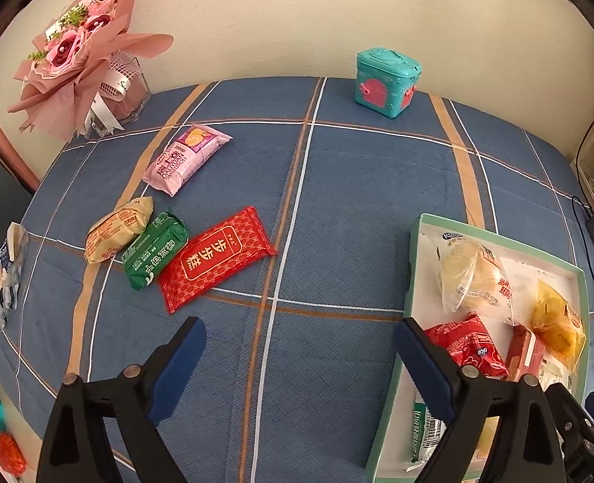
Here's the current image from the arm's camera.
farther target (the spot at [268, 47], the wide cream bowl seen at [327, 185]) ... no wide cream bowl visible
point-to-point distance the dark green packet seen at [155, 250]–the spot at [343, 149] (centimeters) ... 22.8
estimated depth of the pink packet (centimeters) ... 25.1
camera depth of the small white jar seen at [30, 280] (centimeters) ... not in the image
